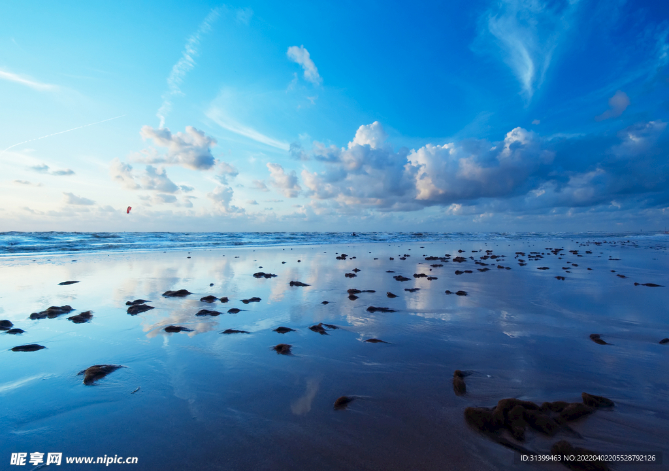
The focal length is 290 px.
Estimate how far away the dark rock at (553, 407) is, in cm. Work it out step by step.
Edges: (540, 405), (569, 403)
Actual size ≈ 31.5 cm
Apparent size = √((569 - 540)² + (405 - 403)²) = 29 px
Distance from the camera = focal length · actual size / apparent size = 290 · 31.5 / 29 = 315.0 cm
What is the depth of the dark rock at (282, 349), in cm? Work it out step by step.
Edges: (273, 348), (290, 349)
Actual size ≈ 29.7 cm
Apparent size = √((290 - 273)² + (349 - 348)²) = 17 px
Distance from the camera = focal length · actual size / apparent size = 290 · 29.7 / 17 = 506.6 cm
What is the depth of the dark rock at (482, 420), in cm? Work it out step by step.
Edges: (465, 419), (498, 420)
Actual size ≈ 33.4 cm
Apparent size = √((498 - 465)² + (420 - 419)²) = 33 px
Distance from the camera = focal length · actual size / apparent size = 290 · 33.4 / 33 = 293.5 cm
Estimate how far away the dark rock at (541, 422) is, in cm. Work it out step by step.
Edges: (524, 412), (557, 431)
Actual size ≈ 37.8 cm
Apparent size = √((557 - 524)² + (431 - 412)²) = 38 px
Distance from the camera = focal length · actual size / apparent size = 290 · 37.8 / 38 = 288.5 cm
